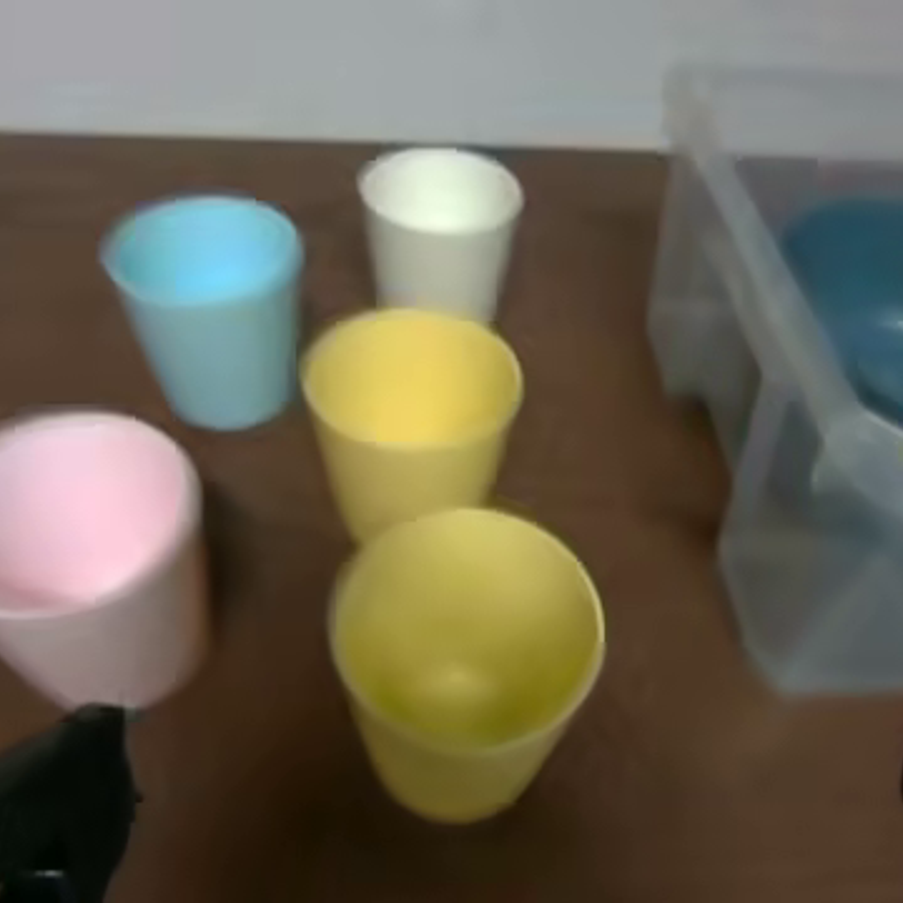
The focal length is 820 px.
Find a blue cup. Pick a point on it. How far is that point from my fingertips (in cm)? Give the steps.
Where the fingertips would meet: pixel (494, 740), depth ≈ 9.5 cm
Blue cup: pixel (204, 252), depth ≈ 36.7 cm
Forward = object depth - fingertip depth = 36.7 - 9.5 = 27.2 cm
Right of the fingertips ≈ -13.4 cm
Down from the fingertips ≈ -12.4 cm
Total distance = √(forward² + right² + down²) = √(27.2² + (-13.4)² + (-12.4)²) = 32.8 cm
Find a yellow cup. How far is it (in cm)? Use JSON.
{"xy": [410, 372], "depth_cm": 33.3}
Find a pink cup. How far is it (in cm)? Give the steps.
Location: (53, 515)
Opposite edges: (53, 415), (53, 698)
Apparent span = 698 - 415 = 283 px
Actual span ≈ 9.1 cm
Depth = focal length × actual span / apparent span = 820 × 9.1 / 283 = 26.4 cm
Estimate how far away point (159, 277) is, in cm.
35.7
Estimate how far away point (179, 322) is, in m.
0.319
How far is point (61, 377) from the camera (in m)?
0.393
